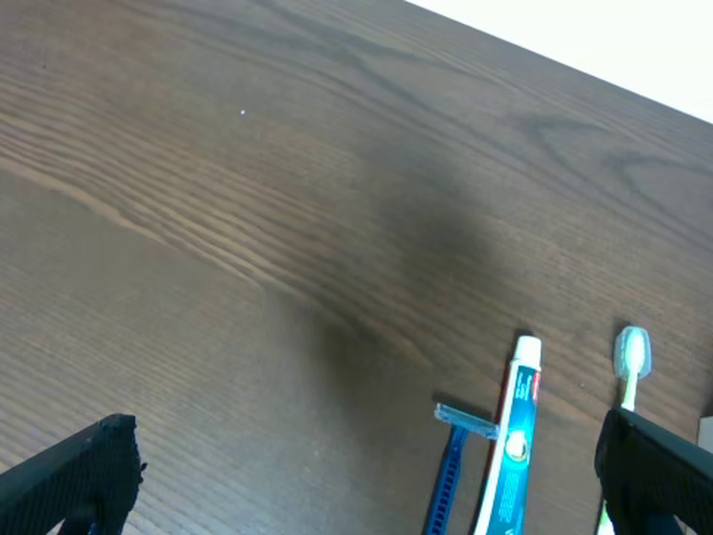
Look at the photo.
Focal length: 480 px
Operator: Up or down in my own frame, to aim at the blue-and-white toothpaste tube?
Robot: Down
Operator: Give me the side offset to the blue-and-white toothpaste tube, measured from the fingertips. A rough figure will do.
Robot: Right: 9 cm
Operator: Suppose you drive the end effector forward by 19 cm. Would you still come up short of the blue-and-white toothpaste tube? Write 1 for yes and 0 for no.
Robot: 0
